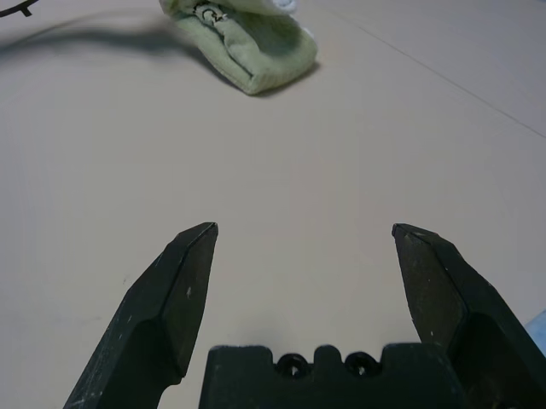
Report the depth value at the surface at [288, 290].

19.4 cm

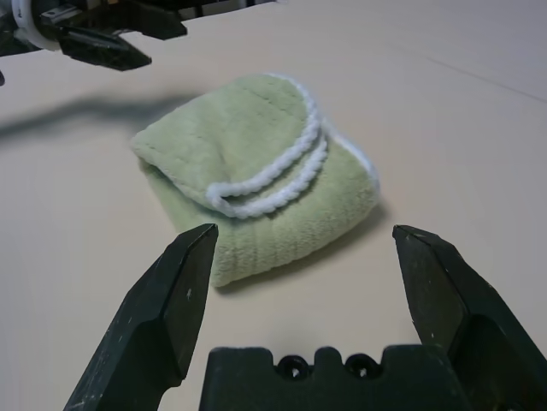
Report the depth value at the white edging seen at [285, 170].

19.3 cm

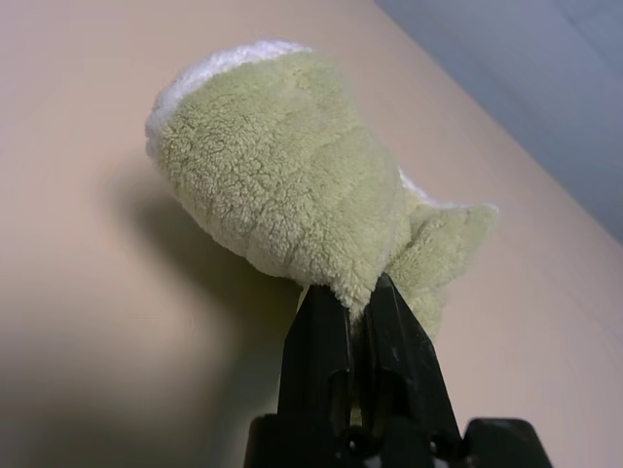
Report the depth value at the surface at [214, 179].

9.9 cm

